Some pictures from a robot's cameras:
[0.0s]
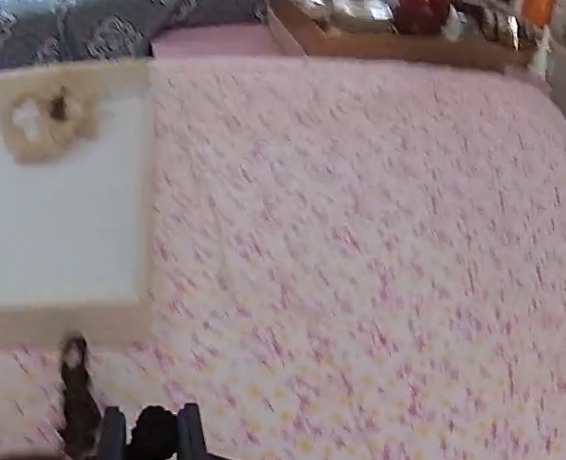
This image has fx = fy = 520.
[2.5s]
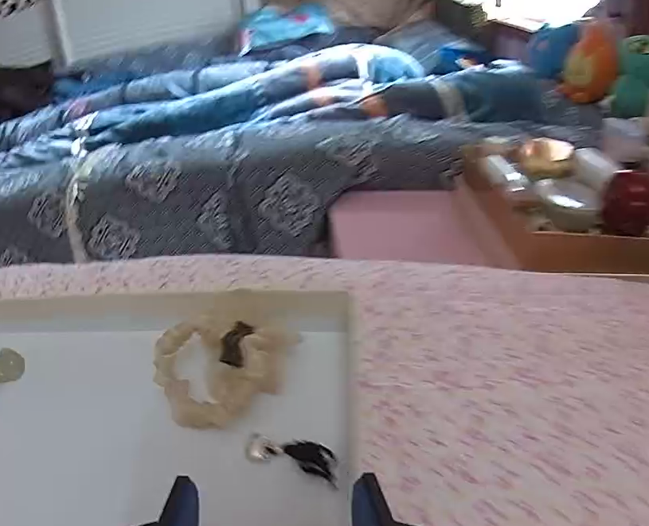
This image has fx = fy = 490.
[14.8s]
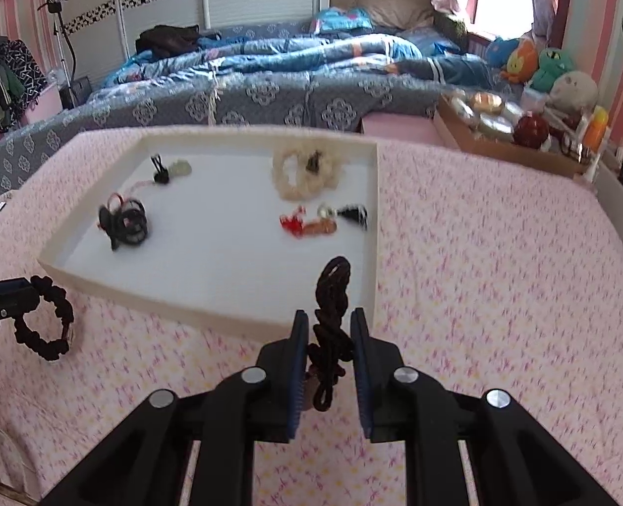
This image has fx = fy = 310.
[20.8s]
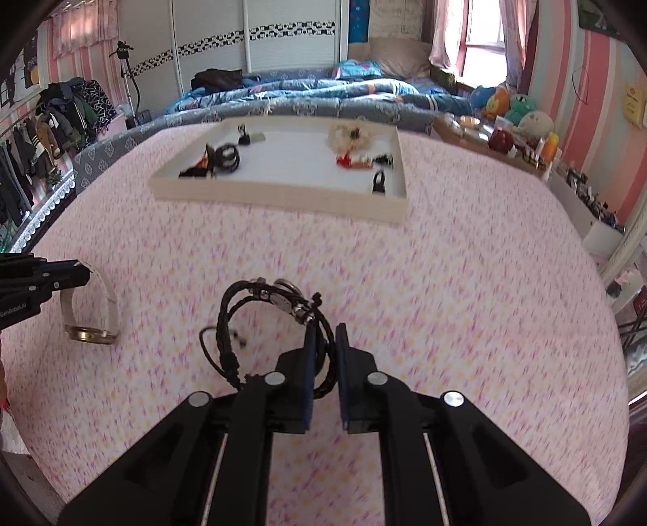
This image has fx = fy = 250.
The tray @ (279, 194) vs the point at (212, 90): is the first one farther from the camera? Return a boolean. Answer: false
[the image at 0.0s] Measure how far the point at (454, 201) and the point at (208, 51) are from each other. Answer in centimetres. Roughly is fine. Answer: 47 centimetres
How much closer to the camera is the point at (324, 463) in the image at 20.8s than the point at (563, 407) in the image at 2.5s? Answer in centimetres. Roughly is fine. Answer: 15 centimetres
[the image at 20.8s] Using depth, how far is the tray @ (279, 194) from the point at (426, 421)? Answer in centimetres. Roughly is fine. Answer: 24 centimetres
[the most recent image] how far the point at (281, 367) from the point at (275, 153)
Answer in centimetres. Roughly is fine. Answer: 35 centimetres
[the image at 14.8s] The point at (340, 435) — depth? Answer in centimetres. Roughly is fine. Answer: 17 centimetres
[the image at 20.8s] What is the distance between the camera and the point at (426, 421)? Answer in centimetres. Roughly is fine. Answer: 6 centimetres
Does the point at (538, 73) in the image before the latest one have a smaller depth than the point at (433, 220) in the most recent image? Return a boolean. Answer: false
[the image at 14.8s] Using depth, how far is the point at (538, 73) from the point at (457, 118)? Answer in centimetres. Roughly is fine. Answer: 69 centimetres
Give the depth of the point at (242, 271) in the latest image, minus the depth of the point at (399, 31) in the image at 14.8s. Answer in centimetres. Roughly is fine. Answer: -152 centimetres
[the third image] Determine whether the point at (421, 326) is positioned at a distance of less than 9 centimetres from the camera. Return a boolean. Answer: false
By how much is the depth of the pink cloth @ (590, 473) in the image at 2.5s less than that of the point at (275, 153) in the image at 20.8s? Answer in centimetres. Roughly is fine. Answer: 14 centimetres
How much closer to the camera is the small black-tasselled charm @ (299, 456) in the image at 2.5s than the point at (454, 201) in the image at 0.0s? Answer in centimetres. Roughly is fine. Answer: 11 centimetres
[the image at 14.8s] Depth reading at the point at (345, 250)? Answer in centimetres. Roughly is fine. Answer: 27 centimetres
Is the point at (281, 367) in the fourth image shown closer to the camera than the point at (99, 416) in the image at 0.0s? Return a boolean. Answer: true
